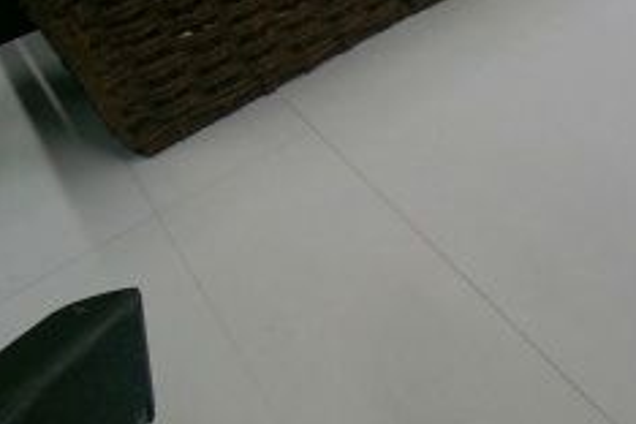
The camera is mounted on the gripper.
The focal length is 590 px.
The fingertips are 0.10 m off the table.
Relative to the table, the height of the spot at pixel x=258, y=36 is 0.03 m.
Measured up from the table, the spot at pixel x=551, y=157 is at 0.00 m.
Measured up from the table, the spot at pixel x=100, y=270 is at 0.00 m.
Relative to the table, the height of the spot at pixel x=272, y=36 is 0.03 m.
